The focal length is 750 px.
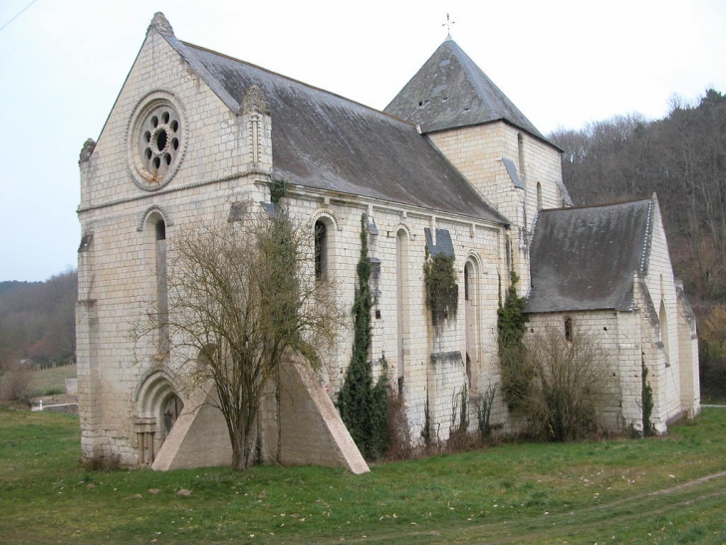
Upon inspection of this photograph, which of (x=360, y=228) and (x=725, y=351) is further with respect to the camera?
(x=725, y=351)

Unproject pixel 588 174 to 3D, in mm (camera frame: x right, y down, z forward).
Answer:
(18208, -7896, 60700)

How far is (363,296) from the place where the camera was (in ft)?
64.8

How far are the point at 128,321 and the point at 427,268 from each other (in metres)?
8.59

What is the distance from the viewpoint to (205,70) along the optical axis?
63.1ft

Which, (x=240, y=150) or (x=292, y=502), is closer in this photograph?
(x=292, y=502)

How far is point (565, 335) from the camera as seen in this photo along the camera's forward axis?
2490 centimetres

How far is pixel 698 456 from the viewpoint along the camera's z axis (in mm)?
18693

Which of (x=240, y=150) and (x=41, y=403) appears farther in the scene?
(x=41, y=403)

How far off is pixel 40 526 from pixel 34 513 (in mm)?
1193

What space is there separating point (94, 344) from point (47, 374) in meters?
48.6

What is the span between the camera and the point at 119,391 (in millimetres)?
20292

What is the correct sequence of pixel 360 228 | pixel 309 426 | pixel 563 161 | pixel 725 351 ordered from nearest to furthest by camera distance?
pixel 309 426
pixel 360 228
pixel 725 351
pixel 563 161

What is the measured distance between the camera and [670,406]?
2598cm

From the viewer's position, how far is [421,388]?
71.4 ft

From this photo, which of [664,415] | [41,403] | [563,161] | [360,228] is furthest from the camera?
[563,161]

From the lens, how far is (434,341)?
2214 cm

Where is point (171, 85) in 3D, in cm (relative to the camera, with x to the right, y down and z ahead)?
(-497, -487, 1951)

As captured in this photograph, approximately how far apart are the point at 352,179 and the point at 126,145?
20.4 feet

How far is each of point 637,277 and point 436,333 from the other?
23.1ft

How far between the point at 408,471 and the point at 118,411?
27.1ft

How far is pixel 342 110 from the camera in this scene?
24.7 m

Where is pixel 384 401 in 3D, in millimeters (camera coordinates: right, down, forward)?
(582, 3414, 19938)
